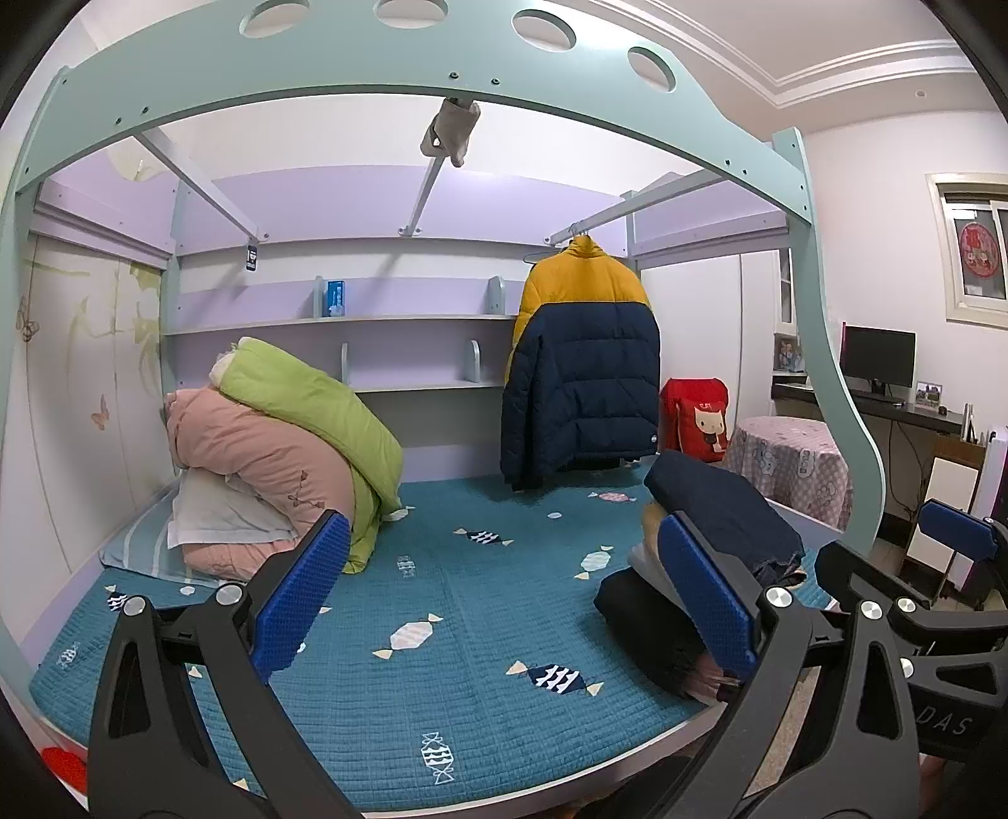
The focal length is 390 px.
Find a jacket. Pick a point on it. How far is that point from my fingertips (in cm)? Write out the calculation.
Where the fingertips would meet: pixel (504, 505), depth ≈ 13.1 cm
Jacket: pixel (583, 368), depth ≈ 123.3 cm
Ahead = object depth - fingertip depth = 123.3 - 13.1 = 110.2 cm
Right of the fingertips ≈ 25.4 cm
Down from the fingertips ≈ -15.6 cm
Distance = sqrt(ahead^2 + right^2 + down^2) = sqrt(110.2^2 + 25.4^2 + (-15.6)^2) = 114.2 cm
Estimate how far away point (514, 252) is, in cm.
142.9
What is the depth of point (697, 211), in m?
1.122
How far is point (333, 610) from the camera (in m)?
0.680
